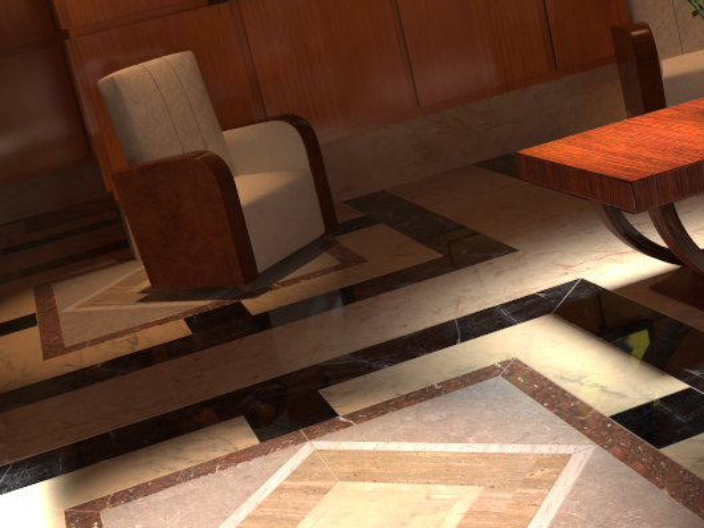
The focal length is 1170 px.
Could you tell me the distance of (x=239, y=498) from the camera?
119 inches

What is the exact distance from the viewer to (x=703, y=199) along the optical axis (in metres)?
4.61

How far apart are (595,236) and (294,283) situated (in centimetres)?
122

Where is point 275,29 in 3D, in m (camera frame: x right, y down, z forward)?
(-0.38, -1.15, 5.74)

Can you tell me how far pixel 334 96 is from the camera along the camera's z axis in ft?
19.3

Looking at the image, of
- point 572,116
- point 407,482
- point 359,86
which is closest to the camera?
point 407,482

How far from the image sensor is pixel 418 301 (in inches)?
165

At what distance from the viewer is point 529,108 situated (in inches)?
246

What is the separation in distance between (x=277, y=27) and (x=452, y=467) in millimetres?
3349

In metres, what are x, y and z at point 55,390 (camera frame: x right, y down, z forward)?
(-1.05, 0.44, 4.17)

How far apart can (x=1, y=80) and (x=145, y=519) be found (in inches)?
202

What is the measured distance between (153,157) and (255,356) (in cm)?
131

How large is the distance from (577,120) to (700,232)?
7.33ft

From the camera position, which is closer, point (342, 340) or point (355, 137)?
point (342, 340)

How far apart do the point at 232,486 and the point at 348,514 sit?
0.42 metres

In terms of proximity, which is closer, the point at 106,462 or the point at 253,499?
the point at 253,499

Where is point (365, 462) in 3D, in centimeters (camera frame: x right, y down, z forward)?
(3, 51, 304)

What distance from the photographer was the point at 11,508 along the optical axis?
10.7 feet

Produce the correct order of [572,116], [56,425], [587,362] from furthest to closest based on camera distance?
[572,116] > [56,425] > [587,362]

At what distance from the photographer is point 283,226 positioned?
4.96 meters

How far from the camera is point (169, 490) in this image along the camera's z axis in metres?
3.16

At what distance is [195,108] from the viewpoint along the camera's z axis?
5189 millimetres

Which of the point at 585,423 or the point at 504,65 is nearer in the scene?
the point at 585,423
